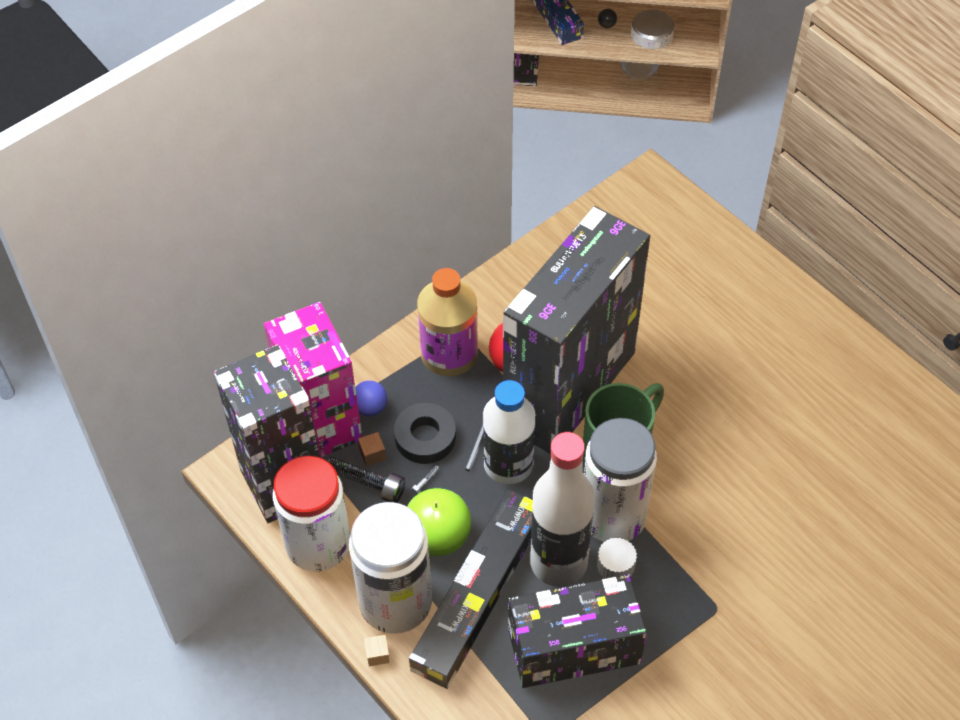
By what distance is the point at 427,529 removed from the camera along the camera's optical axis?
1559 millimetres

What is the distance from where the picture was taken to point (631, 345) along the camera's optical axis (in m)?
1.720

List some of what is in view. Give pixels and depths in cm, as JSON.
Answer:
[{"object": "bottle", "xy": [508, 434], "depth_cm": 157.3}]

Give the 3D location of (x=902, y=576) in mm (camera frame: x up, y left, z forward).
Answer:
(-225, -438, 1591)

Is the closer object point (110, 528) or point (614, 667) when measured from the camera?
point (614, 667)

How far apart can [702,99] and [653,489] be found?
172.9cm

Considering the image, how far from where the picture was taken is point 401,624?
5.035 feet

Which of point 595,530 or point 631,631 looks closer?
point 631,631

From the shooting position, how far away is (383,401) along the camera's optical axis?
168.3 cm

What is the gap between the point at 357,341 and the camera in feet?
7.547

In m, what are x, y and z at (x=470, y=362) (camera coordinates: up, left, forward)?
(-0.003, 0.011, 1.730)

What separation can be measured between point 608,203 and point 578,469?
0.543m

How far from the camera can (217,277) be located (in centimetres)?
195.9

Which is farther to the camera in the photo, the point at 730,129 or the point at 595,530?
the point at 730,129

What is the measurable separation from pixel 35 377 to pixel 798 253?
1406 millimetres

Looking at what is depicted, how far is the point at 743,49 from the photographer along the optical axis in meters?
3.305

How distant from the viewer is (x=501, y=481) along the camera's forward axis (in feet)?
5.419

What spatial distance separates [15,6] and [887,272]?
1588 millimetres
